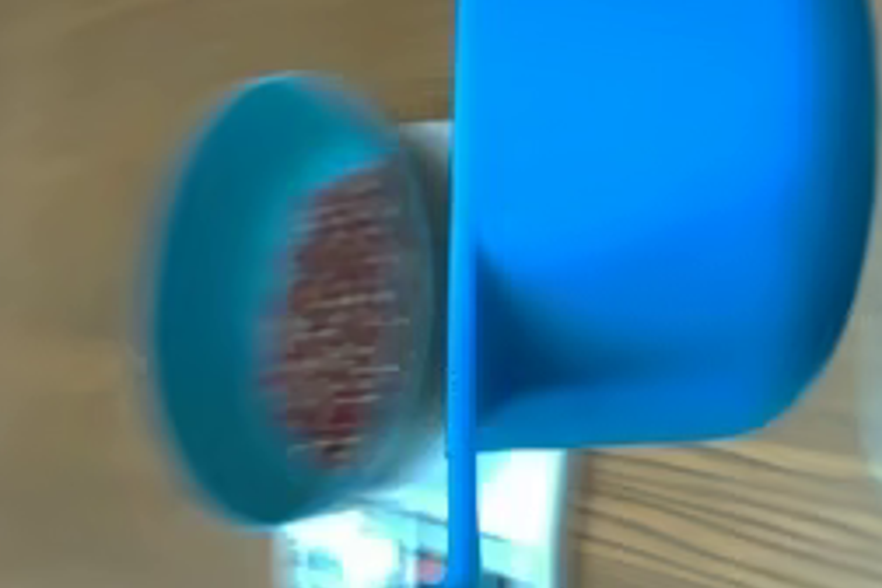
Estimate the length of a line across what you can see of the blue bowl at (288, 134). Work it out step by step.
Real size ≈ 16.7 cm
Opposite edges: (288, 75), (288, 519)
Size in the image = 519 - 75 = 444 px
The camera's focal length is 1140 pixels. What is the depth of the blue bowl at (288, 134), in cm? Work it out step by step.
Depth = focal length × real size / size in the image = 1140 × 16.7 / 444 = 42.9 cm
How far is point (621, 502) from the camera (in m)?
0.426
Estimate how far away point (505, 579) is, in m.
0.434
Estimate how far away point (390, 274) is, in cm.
44.5
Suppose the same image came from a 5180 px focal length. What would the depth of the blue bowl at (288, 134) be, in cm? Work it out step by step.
Depth = focal length × real size / size in the image = 5180 × 16.7 / 444 = 194.8 cm
